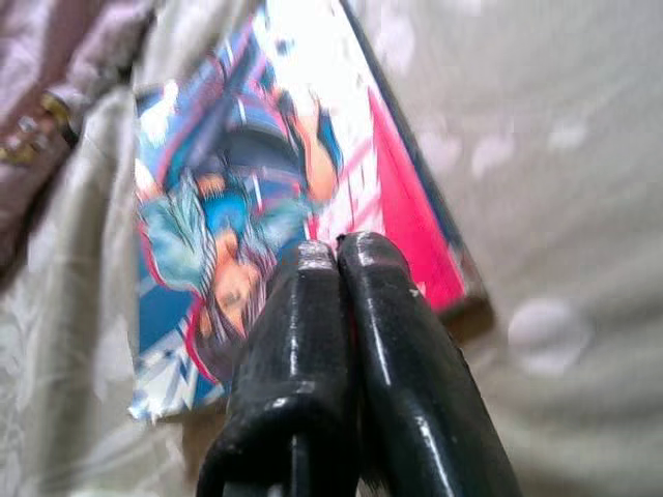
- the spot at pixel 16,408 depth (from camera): 25.7 cm
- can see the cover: Y
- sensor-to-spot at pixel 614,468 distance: 8.6 cm
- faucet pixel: Not in frame
